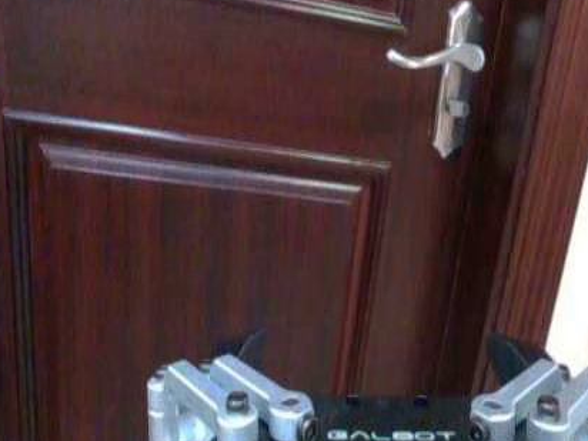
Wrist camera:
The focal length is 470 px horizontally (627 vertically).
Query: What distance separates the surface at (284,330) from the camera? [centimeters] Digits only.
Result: 65.4
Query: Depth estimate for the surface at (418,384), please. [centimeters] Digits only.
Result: 67.3
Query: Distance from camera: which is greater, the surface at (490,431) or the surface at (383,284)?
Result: surface at (383,284)
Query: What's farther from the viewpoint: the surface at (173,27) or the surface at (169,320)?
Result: surface at (169,320)
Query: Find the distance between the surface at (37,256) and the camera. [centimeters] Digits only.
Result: 61.9
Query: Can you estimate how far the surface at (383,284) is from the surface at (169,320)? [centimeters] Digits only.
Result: 28.8
